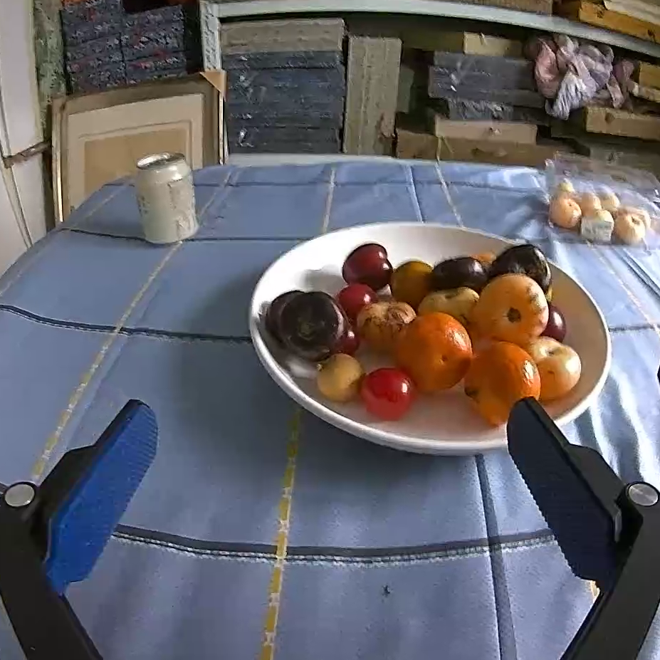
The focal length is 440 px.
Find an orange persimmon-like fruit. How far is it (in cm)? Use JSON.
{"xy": [503, 374], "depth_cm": 21.7}
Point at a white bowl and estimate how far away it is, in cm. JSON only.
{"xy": [439, 422], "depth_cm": 23.9}
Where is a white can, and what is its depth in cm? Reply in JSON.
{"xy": [162, 181], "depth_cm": 41.8}
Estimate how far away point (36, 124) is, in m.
1.23
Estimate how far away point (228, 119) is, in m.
1.36
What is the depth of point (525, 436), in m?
0.10
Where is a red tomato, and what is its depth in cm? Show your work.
Position in the image: (388, 390)
Opposite edges: (361, 394), (414, 394)
Apparent size = 414 − 361 = 53 px
Physical size ≈ 3.0 cm
Distance = focal length × physical size ÷ apparent size = 440 × 3.0 ÷ 53 = 24.9 cm
